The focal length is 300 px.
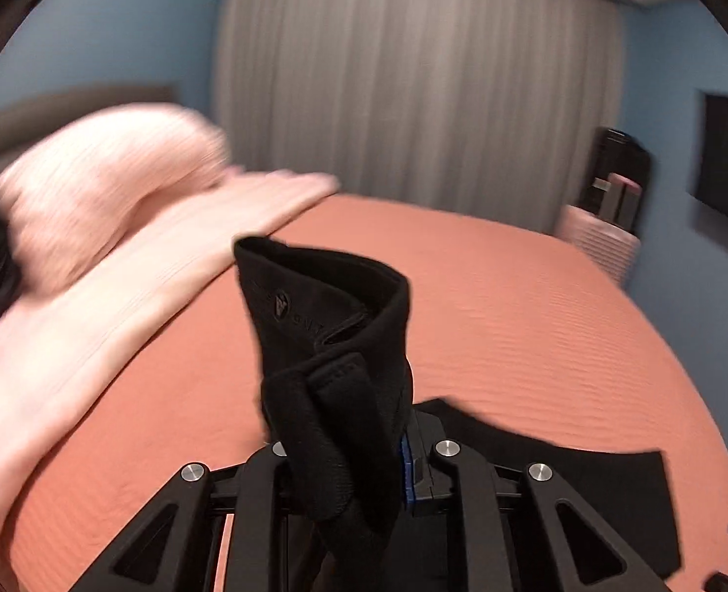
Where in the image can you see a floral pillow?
(98, 181)

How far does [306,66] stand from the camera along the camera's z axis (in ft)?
4.44

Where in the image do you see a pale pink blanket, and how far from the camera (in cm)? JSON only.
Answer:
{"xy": [122, 299], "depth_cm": 33.0}

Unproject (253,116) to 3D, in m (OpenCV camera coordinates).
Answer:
(-0.685, -1.116, 1.559)

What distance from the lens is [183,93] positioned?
1.26 meters

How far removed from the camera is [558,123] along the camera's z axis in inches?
47.51

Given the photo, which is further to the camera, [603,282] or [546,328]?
[603,282]

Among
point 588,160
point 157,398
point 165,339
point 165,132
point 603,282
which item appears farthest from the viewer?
point 588,160

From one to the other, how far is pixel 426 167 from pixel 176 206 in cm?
124.1

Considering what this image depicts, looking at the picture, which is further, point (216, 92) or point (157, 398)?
point (216, 92)

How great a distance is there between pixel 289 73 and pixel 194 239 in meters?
1.49

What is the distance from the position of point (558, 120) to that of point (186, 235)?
1771mm

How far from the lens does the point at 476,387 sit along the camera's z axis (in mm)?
331

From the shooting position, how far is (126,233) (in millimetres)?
522

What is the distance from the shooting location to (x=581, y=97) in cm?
107.3

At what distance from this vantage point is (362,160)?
1.58 metres

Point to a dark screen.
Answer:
(727, 166)

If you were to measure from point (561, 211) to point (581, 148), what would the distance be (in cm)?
41.1

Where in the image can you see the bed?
[700,476]

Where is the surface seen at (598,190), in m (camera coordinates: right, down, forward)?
(1.186, -0.560, 1.137)

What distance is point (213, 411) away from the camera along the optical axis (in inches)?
10.50
